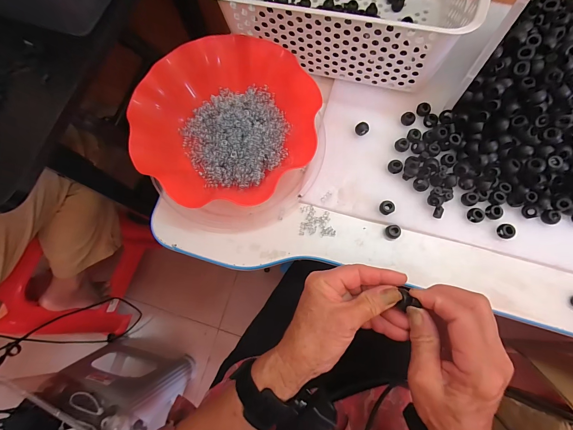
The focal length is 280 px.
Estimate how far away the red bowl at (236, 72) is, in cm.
35.8
